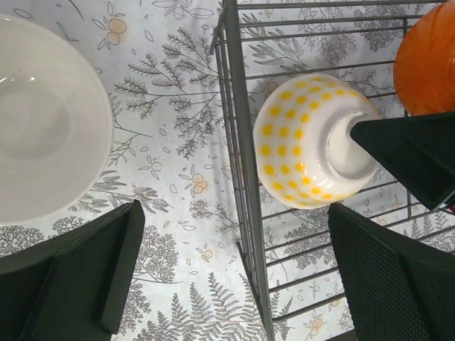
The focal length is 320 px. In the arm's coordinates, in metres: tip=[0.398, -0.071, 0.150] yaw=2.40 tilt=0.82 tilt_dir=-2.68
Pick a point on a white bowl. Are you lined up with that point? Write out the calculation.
White bowl: pixel (7, 118)
Going straight down, the gripper lands at: (179, 169)
Error right in the picture ~ -0.124 m
Error up in the picture ~ 0.044 m
Picture right, in the arm's axes = (cos(yaw), sin(yaw)) = (cos(2.40), sin(2.40)) = (-0.737, 0.675)
Picture up, in the arm's axes = (-sin(yaw), cos(yaw)) = (-0.675, -0.737)
Move = error right * picture right + error up * picture up = -0.124 * (-0.737, 0.675) + 0.044 * (-0.675, -0.737) = (0.062, -0.116) m
Target = tip + move = (0.398, -0.071) + (0.062, -0.116) = (0.460, -0.187) m
Length of the move = sqrt(0.062**2 + (-0.116)**2) = 0.132 m
Lined up (within 0.02 m)? 0.132 >= 0.02, so no
